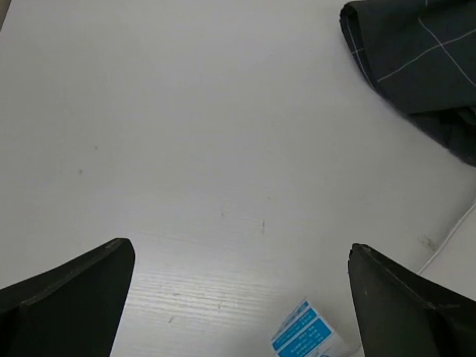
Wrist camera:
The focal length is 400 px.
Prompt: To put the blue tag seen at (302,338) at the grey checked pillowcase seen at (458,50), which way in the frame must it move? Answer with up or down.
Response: up

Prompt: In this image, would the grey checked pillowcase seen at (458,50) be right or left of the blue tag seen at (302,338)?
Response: right

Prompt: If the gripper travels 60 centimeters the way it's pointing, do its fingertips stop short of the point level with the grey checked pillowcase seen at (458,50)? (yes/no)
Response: no

